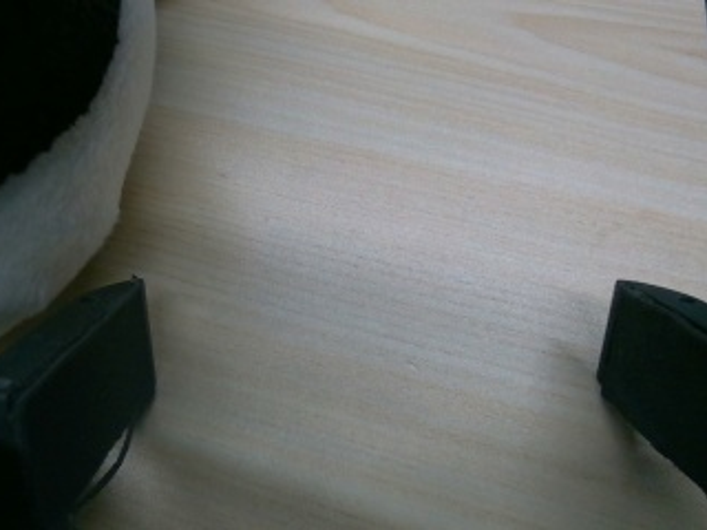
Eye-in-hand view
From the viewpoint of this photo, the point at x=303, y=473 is 9.1 cm away.
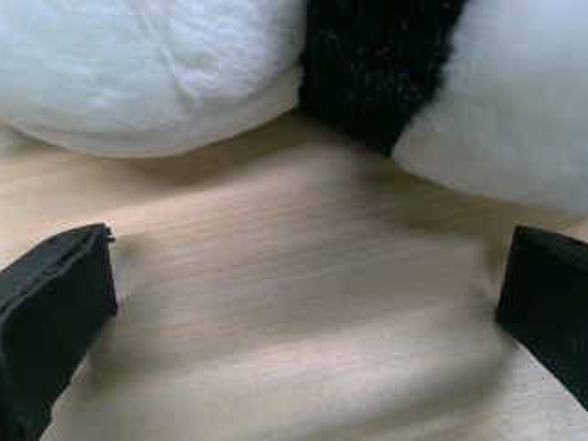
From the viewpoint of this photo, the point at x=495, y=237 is 11.0 cm away.
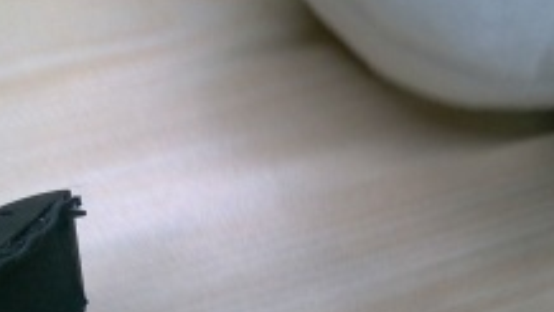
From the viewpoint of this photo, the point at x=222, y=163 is 14.1 cm away.
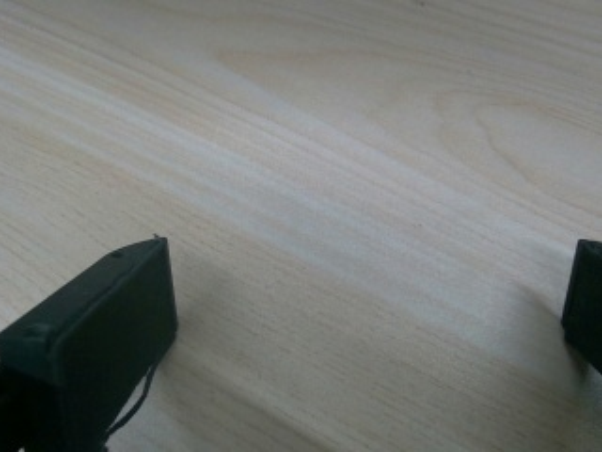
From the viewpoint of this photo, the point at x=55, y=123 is 13.3 cm away.
